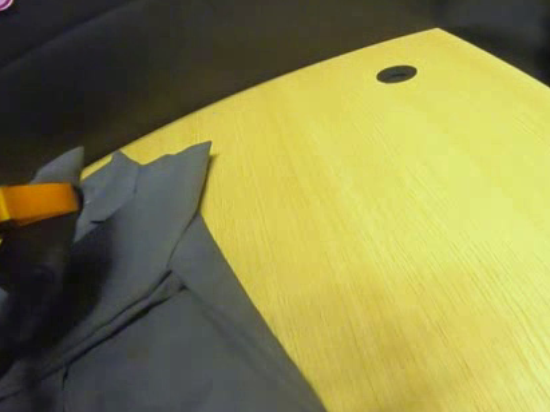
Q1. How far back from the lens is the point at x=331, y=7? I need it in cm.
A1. ~56.1 centimeters

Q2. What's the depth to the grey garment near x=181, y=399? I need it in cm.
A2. ~27.7 centimeters

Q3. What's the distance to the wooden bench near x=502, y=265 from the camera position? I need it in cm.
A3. ~26.6 centimeters

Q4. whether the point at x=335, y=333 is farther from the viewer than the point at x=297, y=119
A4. nope

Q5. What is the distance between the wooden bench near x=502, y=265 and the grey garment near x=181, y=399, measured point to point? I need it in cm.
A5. ~25.6 centimeters

